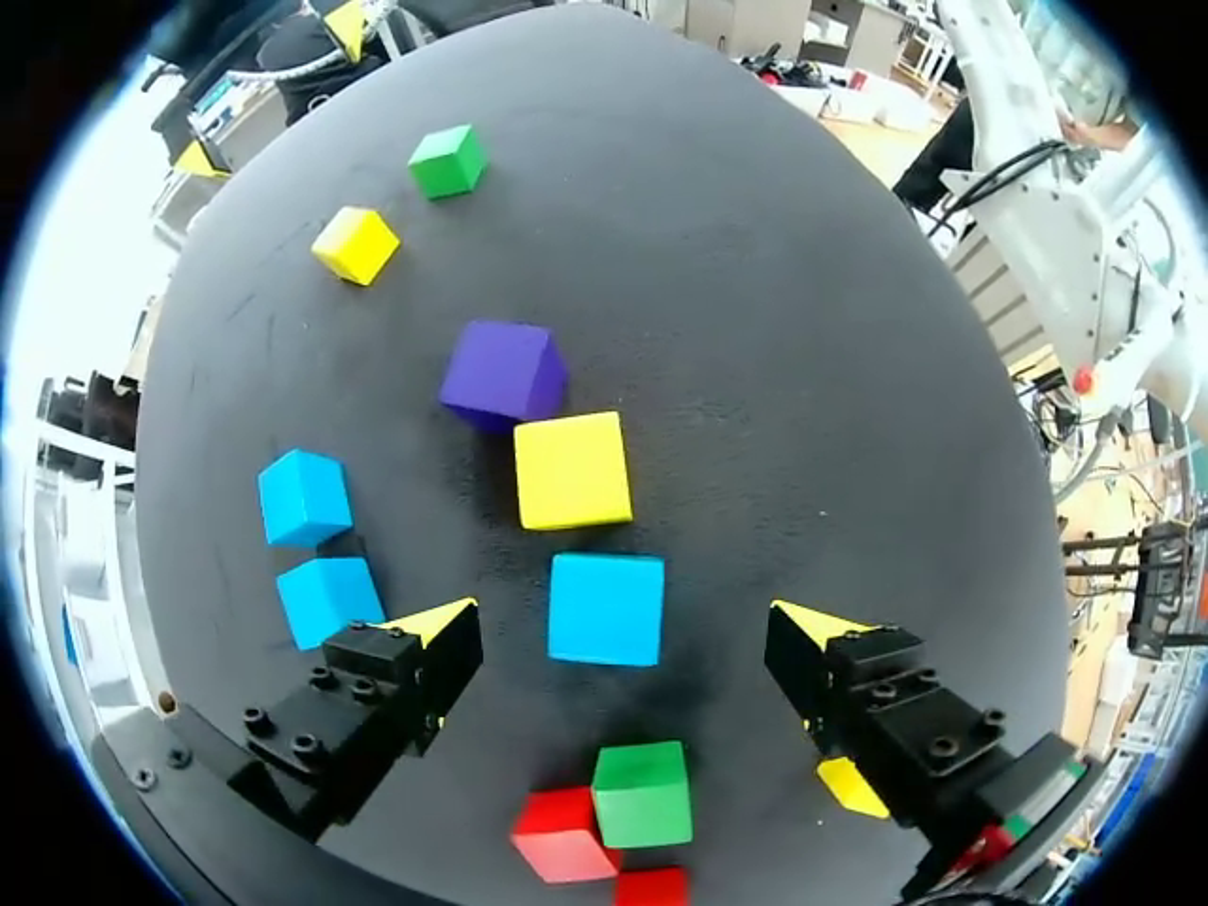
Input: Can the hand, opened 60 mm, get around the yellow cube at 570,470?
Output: yes
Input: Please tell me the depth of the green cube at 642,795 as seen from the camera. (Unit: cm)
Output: roughly 9.1 cm
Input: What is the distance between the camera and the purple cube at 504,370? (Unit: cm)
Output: roughly 11.5 cm
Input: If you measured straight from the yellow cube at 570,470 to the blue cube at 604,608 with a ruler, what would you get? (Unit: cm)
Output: roughly 3.9 cm
